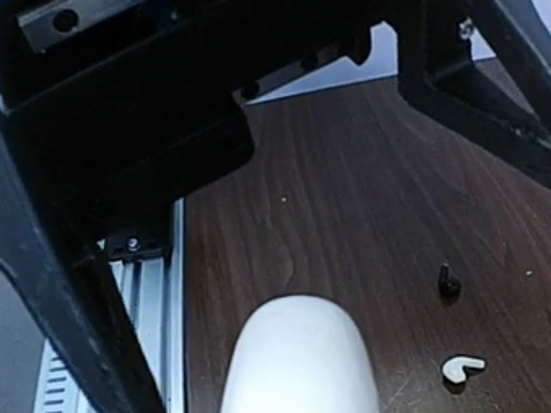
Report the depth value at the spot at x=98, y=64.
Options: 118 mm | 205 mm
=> 118 mm
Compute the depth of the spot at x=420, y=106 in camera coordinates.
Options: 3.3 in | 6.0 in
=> 6.0 in
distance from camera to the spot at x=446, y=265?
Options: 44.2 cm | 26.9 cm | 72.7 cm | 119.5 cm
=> 44.2 cm
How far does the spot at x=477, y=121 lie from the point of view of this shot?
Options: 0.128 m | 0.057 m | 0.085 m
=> 0.128 m
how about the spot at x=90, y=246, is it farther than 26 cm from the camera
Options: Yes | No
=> No
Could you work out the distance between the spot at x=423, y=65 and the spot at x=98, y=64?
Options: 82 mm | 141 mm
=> 82 mm
